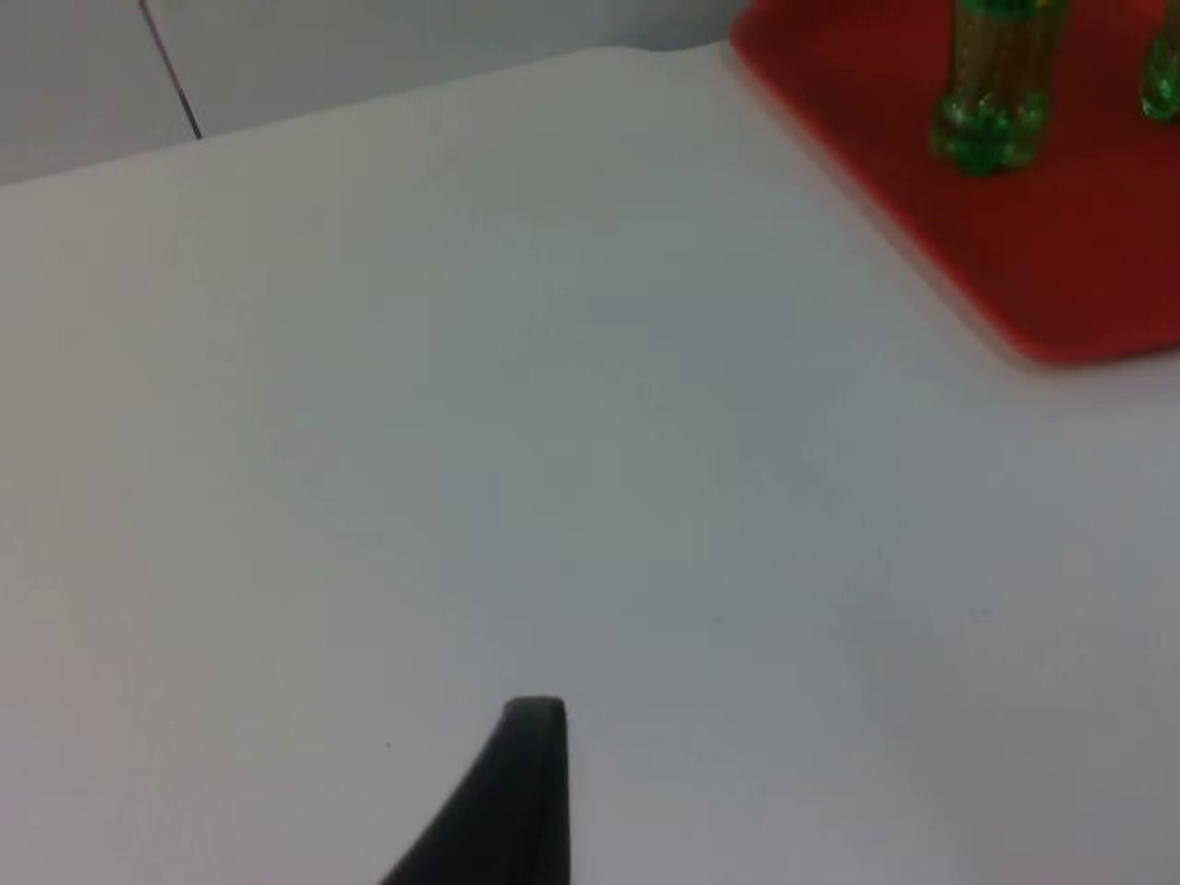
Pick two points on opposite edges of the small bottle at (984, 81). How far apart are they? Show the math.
Real size ≈ 5.3 cm
Edge pixels: (949, 76), (1049, 92)
Size in the image = √((1049 − 949)² + (92 − 76)²) = 101 px
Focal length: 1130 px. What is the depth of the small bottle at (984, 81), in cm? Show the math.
Distance from the camera = focal length × real size / size in the image = 1130 × 5.3 / 101 = 59.3 cm
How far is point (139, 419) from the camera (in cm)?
56.7
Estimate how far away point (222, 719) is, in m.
0.45
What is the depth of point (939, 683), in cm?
43.3
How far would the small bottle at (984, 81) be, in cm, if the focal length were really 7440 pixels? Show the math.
Distance from the camera = focal length × real size / size in the image = 7440 × 5.3 / 101 = 390.4 cm
